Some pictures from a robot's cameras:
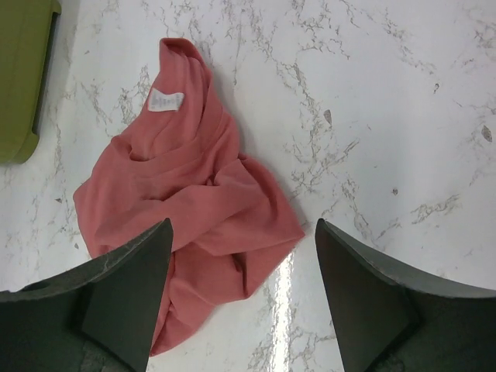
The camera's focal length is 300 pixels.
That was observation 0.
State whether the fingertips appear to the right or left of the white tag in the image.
right

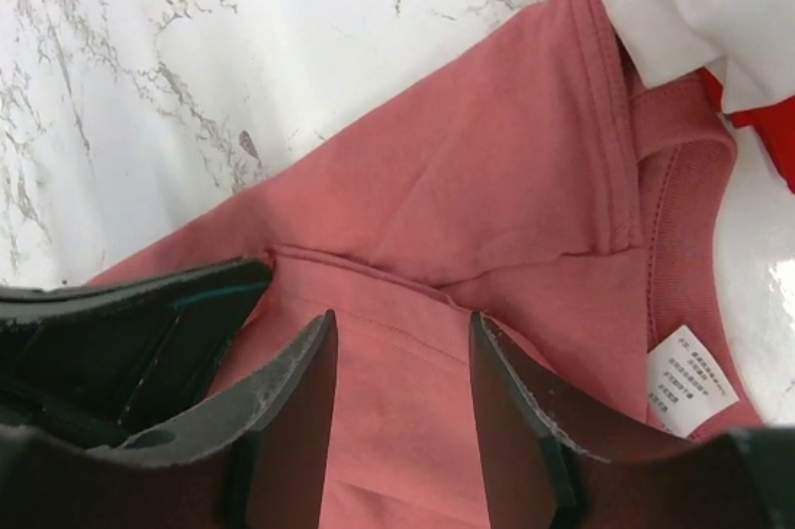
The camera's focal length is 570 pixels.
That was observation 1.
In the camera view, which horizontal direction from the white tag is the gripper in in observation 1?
left

